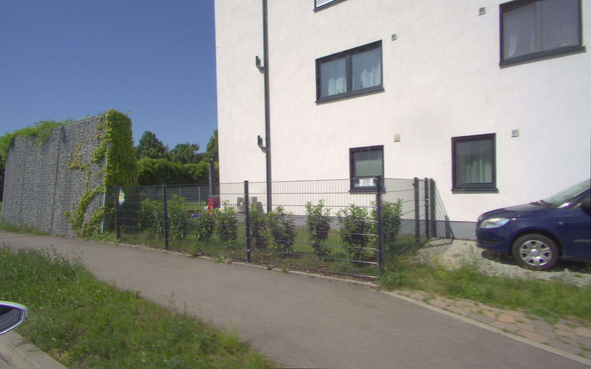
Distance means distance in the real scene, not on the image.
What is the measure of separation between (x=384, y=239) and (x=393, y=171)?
441cm

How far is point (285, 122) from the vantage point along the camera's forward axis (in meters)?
10.5

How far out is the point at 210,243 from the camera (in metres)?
7.13

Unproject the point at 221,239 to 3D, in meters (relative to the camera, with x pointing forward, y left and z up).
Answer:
(6.62, 1.63, -1.05)

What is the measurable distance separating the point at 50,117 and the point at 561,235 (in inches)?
623

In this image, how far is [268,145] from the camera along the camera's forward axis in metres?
10.8

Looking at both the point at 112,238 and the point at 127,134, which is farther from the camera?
the point at 127,134

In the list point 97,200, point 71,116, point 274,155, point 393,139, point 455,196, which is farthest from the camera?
point 71,116

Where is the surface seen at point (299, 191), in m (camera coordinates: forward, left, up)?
(10.22, -0.14, -0.03)

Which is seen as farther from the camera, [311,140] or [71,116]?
[71,116]

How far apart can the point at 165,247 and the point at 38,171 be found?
8.29 metres

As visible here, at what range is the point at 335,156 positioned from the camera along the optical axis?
945 cm

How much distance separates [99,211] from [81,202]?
89 centimetres

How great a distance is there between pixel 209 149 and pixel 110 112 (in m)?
56.8

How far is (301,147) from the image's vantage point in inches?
398

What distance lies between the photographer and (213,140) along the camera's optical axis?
6191 cm

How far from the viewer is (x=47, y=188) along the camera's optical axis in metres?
11.0

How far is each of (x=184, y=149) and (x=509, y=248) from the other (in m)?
71.8

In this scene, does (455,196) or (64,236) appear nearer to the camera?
(455,196)

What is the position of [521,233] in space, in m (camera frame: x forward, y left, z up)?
(4.84, -3.61, -0.67)

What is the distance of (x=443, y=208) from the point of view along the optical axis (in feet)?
25.4

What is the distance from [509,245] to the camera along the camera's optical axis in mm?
4954

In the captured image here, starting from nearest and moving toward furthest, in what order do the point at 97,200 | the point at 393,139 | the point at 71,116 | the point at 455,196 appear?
1. the point at 455,196
2. the point at 393,139
3. the point at 97,200
4. the point at 71,116
